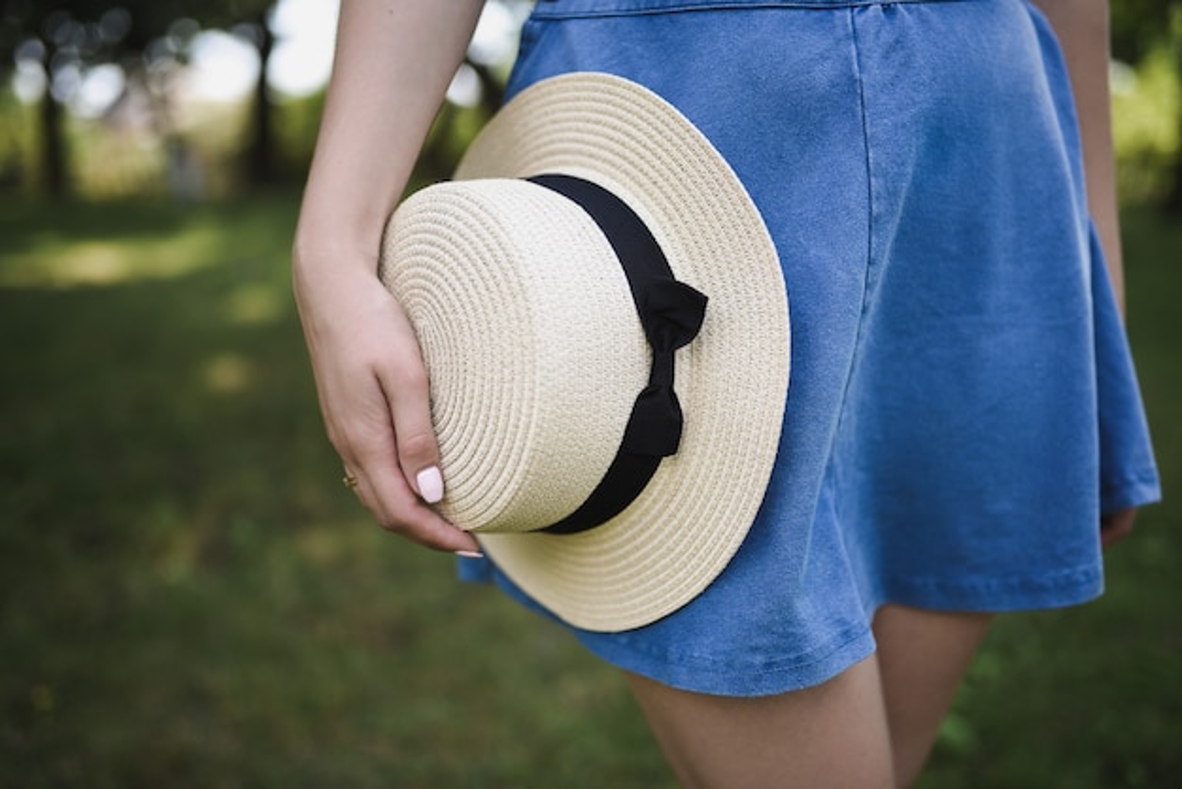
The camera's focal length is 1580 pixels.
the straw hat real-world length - 0.30 m
